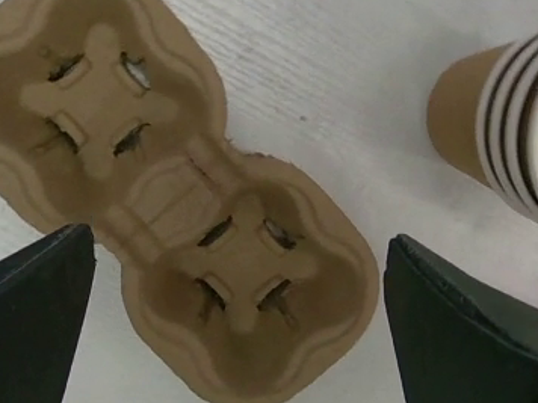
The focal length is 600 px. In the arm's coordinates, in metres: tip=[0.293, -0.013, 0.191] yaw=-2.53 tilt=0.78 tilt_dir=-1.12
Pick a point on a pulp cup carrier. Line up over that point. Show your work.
Pulp cup carrier: at (236, 246)
Spot straight below the gripper: (209, 182)
Gap right in the image ≈ 0.017 m
Gap up in the image ≈ -0.039 m
Image right, in the arm's axes = (cos(yaw), sin(yaw)) = (cos(-2.53), sin(-2.53)) = (-0.819, -0.574)
Image up, in the arm's axes = (-sin(yaw), cos(yaw)) = (0.574, -0.819)
Move = gap right × image right + gap up × image up = 0.017 × (-0.819, -0.574) + (-0.039) × (0.574, -0.819) = (-0.036, 0.022) m
New position = tip + move = (0.293, -0.013) + (-0.036, 0.022) = (0.257, 0.009) m
Distance to move = √((-0.036)² + 0.022²) = 0.042 m
Lined up to begin with (within 0.02 m)? 0.042 ≥ 0.02, so no
